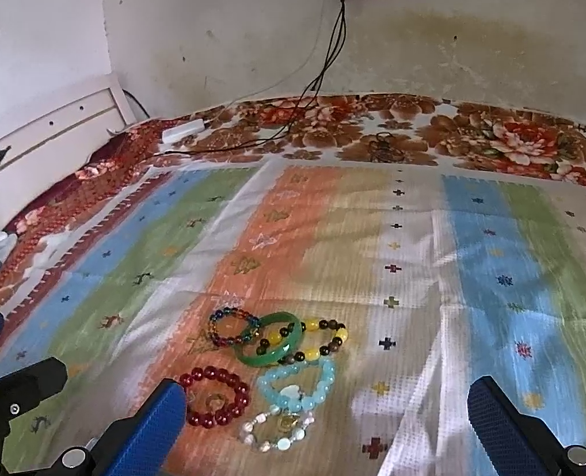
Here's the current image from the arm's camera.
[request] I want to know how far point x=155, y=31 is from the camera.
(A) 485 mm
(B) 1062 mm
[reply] (B)
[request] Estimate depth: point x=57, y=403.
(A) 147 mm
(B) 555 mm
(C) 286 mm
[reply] (C)
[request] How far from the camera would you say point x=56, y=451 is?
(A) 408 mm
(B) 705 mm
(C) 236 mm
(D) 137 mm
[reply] (C)
